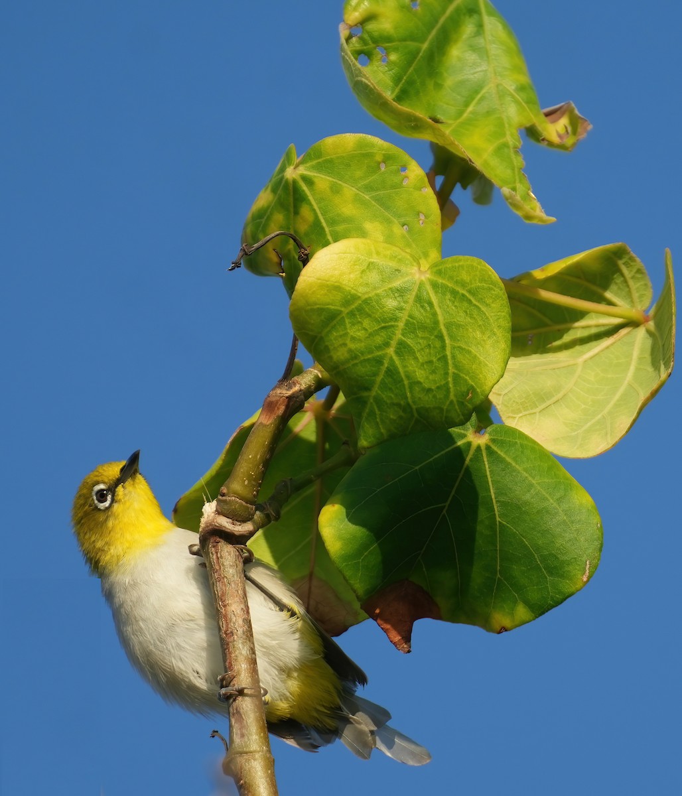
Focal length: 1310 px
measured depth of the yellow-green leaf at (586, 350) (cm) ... 27.7
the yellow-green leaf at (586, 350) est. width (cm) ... 4.4
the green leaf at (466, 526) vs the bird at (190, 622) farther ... bird
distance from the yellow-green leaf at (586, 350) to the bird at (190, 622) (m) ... 0.110
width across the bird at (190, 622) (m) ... 0.039
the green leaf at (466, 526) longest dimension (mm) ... 52
